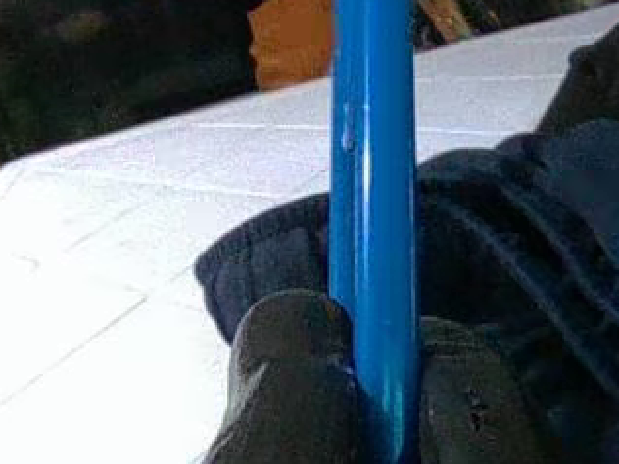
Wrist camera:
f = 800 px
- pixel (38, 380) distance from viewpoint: 349 mm
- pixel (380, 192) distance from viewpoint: 88 mm
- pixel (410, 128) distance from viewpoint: 91 mm
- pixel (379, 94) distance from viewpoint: 92 mm
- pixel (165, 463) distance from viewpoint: 266 mm
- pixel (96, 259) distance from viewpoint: 487 mm
